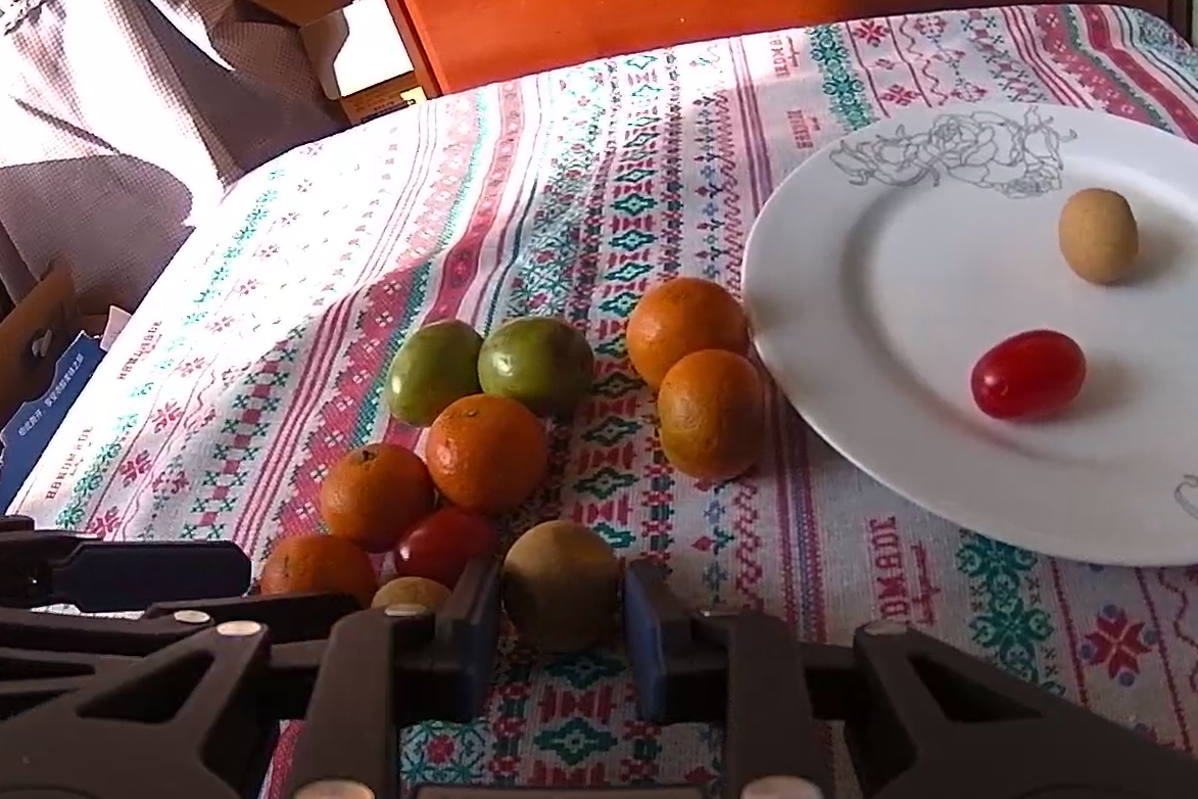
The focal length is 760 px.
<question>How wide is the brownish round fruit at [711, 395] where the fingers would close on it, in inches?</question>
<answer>1.0 in</answer>
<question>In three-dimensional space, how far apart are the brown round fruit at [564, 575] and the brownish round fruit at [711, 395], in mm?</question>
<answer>59 mm</answer>
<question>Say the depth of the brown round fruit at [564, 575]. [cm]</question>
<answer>13.9 cm</answer>
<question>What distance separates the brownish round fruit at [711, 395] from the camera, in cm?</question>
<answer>17.4 cm</answer>
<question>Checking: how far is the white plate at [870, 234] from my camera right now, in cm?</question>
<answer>22.8 cm</answer>
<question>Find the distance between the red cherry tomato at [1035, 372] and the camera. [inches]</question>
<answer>6.1 in</answer>
